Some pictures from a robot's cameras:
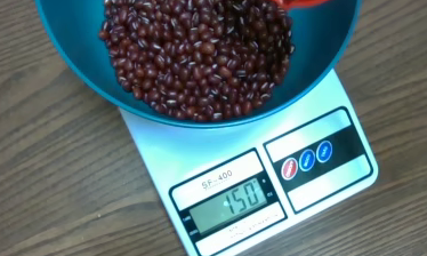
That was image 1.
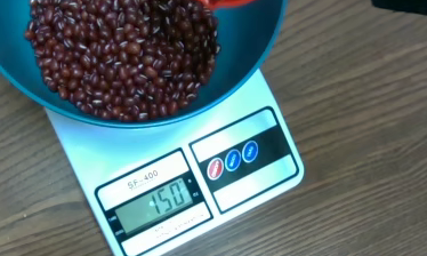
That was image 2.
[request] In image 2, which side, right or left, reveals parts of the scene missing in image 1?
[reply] Right.
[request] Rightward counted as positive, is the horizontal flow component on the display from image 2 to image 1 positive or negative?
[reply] Positive.
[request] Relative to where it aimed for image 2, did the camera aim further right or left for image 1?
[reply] Left.
